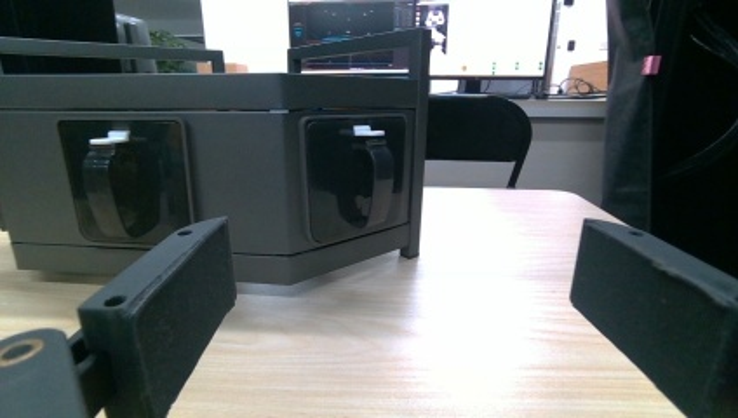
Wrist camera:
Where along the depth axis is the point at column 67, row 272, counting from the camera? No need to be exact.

23 cm

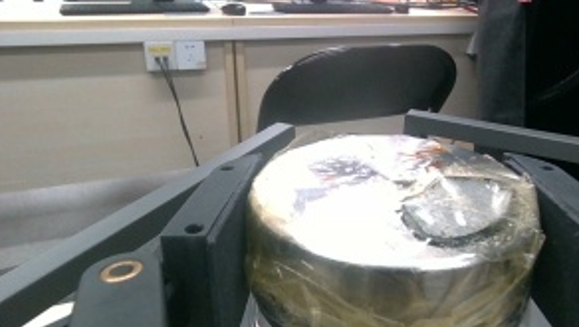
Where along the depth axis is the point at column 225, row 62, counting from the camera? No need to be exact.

143 cm

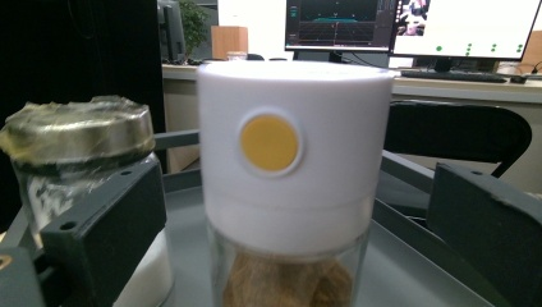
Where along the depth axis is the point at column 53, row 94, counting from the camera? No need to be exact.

125 cm

